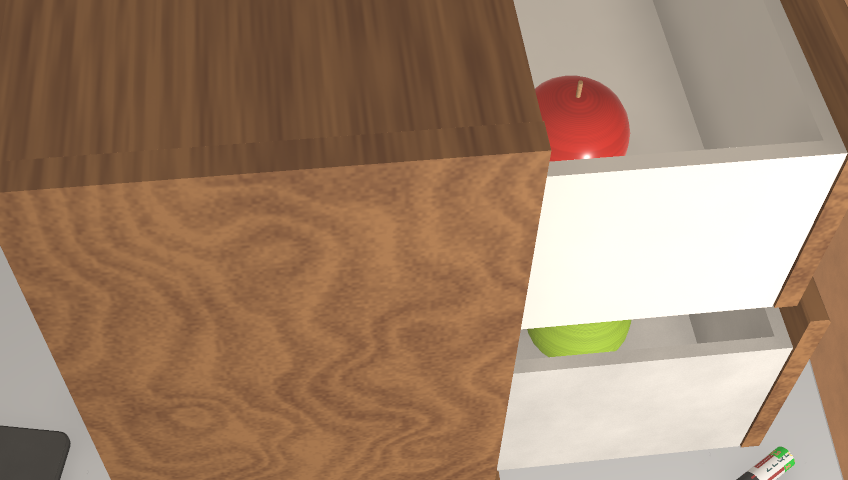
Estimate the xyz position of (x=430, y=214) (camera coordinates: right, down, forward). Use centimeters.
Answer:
(0.3, -1.0, 44.6)

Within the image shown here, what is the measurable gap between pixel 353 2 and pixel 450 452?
0.27 m

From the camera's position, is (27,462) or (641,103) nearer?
(641,103)

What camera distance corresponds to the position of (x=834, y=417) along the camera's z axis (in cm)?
135.8

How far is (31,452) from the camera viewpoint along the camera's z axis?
890 millimetres

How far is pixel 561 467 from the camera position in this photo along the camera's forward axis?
2.957ft

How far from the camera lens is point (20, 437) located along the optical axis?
2.945 ft

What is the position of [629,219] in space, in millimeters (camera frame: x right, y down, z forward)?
(91, -9, 506)

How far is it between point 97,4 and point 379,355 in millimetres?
198

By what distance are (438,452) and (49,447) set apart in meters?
0.41

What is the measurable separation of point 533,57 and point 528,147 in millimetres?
270

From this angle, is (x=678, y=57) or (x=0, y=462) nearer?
(x=678, y=57)

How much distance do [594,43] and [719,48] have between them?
0.335 feet

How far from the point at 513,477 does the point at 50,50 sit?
56.2cm

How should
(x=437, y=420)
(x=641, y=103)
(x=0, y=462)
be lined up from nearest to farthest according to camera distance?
1. (x=437, y=420)
2. (x=641, y=103)
3. (x=0, y=462)

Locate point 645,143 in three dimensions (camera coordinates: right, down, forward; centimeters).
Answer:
(12.5, -5.5, 64.2)

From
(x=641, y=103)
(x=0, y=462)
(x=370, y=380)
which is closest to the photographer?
(x=370, y=380)

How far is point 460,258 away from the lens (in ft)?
1.55

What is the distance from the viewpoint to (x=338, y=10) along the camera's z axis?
18.34 inches

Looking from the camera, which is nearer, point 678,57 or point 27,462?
point 678,57

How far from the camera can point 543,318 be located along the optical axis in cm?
56.5

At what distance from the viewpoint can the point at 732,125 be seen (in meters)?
0.59

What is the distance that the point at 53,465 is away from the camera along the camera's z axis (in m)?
0.88
